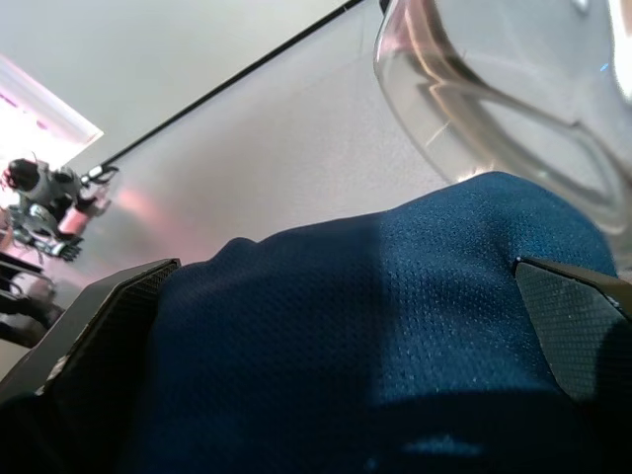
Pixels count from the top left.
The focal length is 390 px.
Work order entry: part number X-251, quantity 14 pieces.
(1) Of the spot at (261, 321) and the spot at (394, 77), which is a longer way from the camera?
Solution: spot at (394, 77)
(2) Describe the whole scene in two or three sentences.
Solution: A large piece of navy blue fabric fills the lower part of the view, between two dark gripper fingers. A clear, curved plastic-looking object is at the upper right, over a pale grey surface. At the far left there is a cluster of dark mechanical-looking parts near a bright patch of light.
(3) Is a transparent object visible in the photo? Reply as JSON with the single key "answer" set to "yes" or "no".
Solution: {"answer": "yes"}
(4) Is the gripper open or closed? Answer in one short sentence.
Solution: The gripper is open, with its fingers spread apart.
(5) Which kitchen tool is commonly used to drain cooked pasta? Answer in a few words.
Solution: A colander.
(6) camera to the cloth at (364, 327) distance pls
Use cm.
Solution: 7.3
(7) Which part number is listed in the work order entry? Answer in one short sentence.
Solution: The part number listed is X-251.
